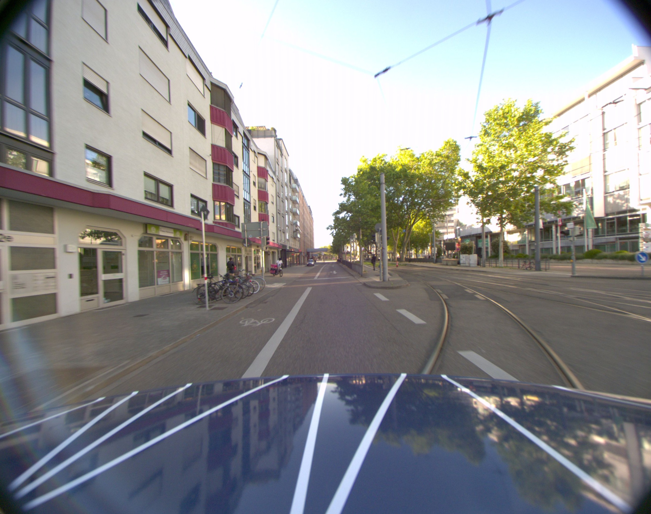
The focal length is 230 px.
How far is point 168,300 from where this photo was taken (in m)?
10.2

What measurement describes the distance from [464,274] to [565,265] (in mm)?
21043

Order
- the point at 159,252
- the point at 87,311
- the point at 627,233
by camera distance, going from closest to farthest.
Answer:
the point at 87,311 → the point at 159,252 → the point at 627,233

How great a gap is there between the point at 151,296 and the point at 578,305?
1705 centimetres

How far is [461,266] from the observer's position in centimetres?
2903

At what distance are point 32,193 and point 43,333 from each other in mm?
3505

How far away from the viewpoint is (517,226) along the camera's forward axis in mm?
18770

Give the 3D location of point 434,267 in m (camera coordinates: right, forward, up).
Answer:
(15.76, 33.60, -1.13)

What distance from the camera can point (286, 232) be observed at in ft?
142

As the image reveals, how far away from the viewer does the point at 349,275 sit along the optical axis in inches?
918

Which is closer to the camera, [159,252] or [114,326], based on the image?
[114,326]

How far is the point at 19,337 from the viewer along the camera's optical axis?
18.1 ft

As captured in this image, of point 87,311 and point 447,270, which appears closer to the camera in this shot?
point 87,311

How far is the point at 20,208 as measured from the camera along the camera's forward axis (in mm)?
6085

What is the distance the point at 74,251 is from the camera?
7.27m

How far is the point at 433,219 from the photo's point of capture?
1551 inches

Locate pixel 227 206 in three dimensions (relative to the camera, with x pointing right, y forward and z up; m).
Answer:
(-7.35, 16.95, 3.96)

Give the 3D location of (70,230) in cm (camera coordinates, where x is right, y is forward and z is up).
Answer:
(-812, 724, 91)

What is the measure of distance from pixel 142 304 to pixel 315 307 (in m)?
7.38

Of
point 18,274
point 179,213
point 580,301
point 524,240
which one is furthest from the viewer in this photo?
point 524,240

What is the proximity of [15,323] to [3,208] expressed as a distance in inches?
117

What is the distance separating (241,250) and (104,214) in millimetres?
13848

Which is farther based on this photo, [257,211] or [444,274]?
[257,211]
